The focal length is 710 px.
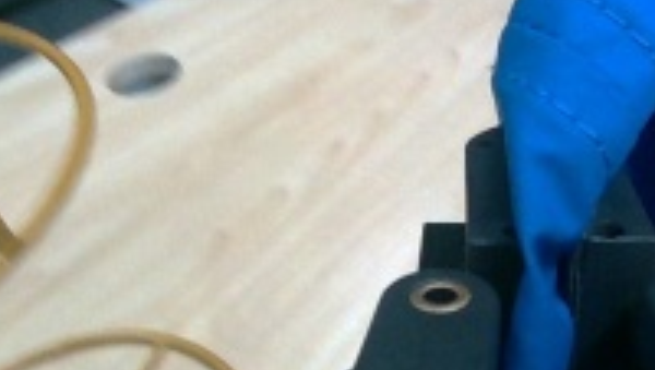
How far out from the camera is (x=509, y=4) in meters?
0.530

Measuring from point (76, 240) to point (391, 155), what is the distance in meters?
0.179

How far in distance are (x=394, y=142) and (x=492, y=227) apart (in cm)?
35.7

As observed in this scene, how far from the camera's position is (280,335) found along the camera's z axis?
0.348 metres

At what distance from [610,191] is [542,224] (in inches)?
0.52

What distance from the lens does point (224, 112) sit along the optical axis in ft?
1.580

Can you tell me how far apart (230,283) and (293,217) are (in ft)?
0.166

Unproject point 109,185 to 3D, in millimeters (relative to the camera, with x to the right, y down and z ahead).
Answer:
(-124, -1, 447)

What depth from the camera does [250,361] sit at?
0.340 metres

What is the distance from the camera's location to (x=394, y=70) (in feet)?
1.605

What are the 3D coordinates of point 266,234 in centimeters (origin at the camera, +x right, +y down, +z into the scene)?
(-3.1, 2.6, 39.8)

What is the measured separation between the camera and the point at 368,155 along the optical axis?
1.412ft

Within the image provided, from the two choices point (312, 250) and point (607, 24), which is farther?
point (312, 250)

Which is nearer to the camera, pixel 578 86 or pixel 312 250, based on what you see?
pixel 578 86

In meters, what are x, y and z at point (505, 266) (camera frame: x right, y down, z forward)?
(0.020, 0.009, 0.078)

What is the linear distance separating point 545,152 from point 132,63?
500 mm

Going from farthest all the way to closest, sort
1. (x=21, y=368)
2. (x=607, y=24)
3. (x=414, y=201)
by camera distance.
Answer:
(x=414, y=201) → (x=21, y=368) → (x=607, y=24)

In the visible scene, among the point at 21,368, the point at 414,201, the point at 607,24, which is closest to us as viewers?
the point at 607,24

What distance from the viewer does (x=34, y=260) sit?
412 mm

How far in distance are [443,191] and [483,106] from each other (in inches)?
3.18

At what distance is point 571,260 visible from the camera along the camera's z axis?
74 millimetres

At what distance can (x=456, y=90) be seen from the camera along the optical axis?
46.3cm
